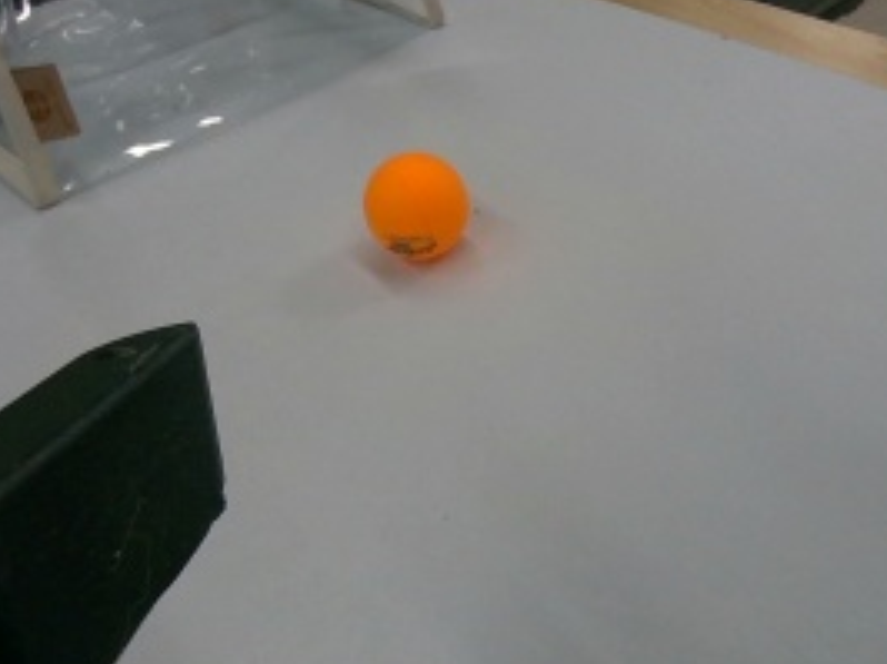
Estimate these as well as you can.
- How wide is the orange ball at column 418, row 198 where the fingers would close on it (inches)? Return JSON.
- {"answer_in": 1.5}
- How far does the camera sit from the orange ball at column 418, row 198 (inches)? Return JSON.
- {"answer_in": 10.4}
